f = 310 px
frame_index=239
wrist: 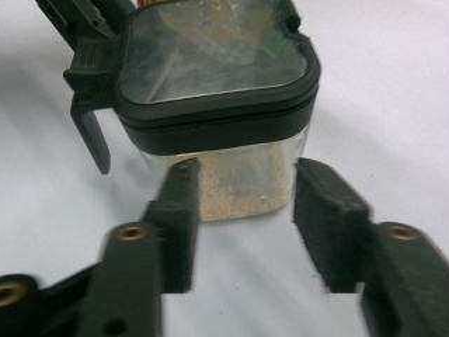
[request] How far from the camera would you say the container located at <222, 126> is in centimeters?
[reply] 10.9
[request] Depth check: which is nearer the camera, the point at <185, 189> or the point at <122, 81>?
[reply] point at <185, 189>
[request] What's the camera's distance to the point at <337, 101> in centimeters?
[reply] 21.1
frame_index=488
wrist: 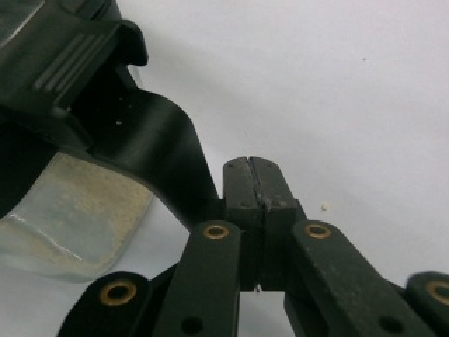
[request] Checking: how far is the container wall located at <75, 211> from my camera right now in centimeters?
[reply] 13.6
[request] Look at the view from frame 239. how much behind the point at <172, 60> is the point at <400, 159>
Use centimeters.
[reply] 6.0
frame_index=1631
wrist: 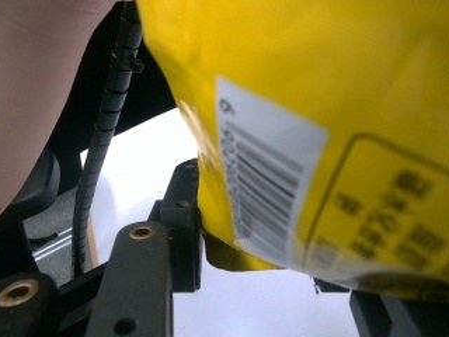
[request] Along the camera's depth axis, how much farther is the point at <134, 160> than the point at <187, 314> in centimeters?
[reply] 13.0
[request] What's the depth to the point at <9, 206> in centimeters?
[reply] 24.0
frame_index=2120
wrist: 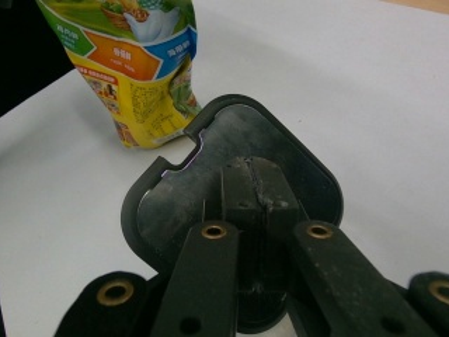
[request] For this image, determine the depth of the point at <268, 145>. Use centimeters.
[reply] 12.4
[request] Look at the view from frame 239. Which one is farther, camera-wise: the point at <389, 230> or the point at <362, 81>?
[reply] point at <362, 81>
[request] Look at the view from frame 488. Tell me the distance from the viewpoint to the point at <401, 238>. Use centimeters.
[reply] 11.9
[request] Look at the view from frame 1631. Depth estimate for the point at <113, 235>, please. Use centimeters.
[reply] 27.5
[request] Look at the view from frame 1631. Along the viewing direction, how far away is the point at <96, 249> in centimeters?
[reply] 27.2
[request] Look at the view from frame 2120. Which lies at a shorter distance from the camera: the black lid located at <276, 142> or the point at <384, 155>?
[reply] black lid located at <276, 142>
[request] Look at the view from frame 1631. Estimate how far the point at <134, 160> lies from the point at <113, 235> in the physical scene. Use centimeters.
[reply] 9.4
